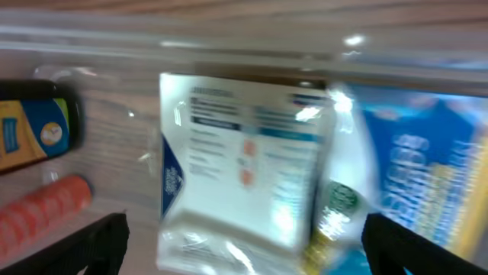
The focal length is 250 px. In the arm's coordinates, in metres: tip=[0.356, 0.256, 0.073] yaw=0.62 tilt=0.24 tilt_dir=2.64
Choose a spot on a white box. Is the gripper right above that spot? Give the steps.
White box: pixel (244, 168)
Where the gripper would land: (248, 193)
Offset right in the picture ≈ -0.002 m
Offset up in the picture ≈ 0.013 m
Picture right, in the arm's axes = (cos(yaw), sin(yaw)) = (cos(0.62), sin(0.62)) = (0.814, 0.581)
Picture up, in the arm's axes = (-sin(yaw), cos(yaw)) = (-0.581, 0.814)
Move = offset right × picture right + offset up × picture up = -0.002 × (0.814, 0.581) + 0.013 × (-0.581, 0.814) = (-0.009, 0.009) m
Target = tip + move = (0.356, 0.256) + (-0.009, 0.009) = (0.347, 0.265) m
Distance to move = √((-0.009)² + 0.009²) = 0.013 m
Lined up (within 0.02 m)? 0.013 < 0.02, so yes
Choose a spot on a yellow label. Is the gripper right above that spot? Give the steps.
Yellow label: pixel (27, 130)
Where the gripper would land: (248, 193)
Offset right in the picture ≈ -0.134 m
Offset up in the picture ≈ 0.026 m
Picture right, in the arm's axes = (cos(yaw), sin(yaw)) = (cos(0.62), sin(0.62)) = (0.814, 0.581)
Picture up, in the arm's axes = (-sin(yaw), cos(yaw)) = (-0.581, 0.814)
Move = offset right × picture right + offset up × picture up = -0.134 × (0.814, 0.581) + 0.026 × (-0.581, 0.814) = (-0.124, -0.057) m
Target = tip + move = (0.356, 0.256) + (-0.124, -0.057) = (0.232, 0.199) m
Distance to move = √((-0.124)² + (-0.057)²) = 0.136 m
Lined up (within 0.02 m)? 0.136 ≥ 0.02, so no
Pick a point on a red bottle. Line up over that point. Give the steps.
Red bottle: pixel (46, 210)
Where the gripper would land: (248, 193)
Offset right in the picture ≈ -0.130 m
Offset up in the picture ≈ -0.025 m
Picture right, in the arm's axes = (cos(yaw), sin(yaw)) = (cos(0.62), sin(0.62)) = (0.814, 0.581)
Picture up, in the arm's axes = (-sin(yaw), cos(yaw)) = (-0.581, 0.814)
Move = offset right × picture right + offset up × picture up = -0.130 × (0.814, 0.581) + (-0.025) × (-0.581, 0.814) = (-0.091, -0.096) m
Target = tip + move = (0.356, 0.256) + (-0.091, -0.096) = (0.265, 0.160) m
Distance to move = √((-0.091)² + (-0.096)²) = 0.132 m
Already lined up (within 0.02 m)? 0.132 ≥ 0.02, so no
